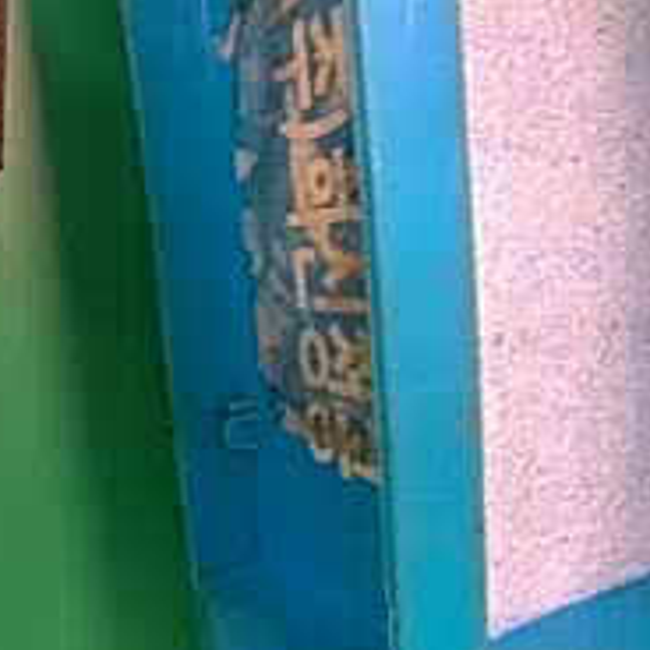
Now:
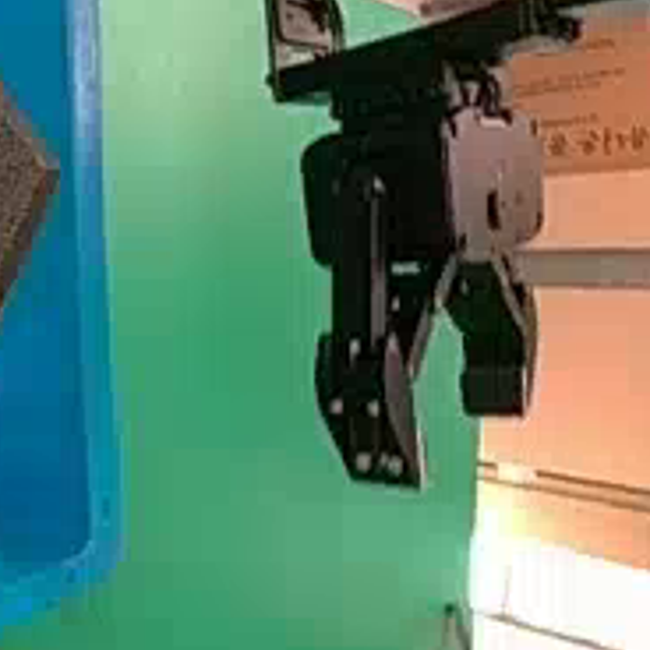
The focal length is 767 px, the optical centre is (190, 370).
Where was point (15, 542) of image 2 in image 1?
out of view
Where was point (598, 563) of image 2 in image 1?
out of view
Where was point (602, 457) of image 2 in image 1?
out of view
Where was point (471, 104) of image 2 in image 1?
out of view
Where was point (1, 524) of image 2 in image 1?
out of view
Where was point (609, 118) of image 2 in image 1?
out of view
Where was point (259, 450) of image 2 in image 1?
out of view
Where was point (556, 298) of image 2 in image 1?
out of view
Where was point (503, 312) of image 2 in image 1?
out of view
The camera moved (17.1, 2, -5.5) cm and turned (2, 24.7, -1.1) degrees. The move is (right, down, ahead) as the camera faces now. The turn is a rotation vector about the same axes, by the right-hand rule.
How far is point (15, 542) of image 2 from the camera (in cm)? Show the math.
Same point in image 1: out of view, so can't triangulate
Depth ≈ 37.4 cm
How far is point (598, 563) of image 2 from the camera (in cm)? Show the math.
Same point in image 1: out of view, so can't triangulate
Depth ≈ 221.0 cm
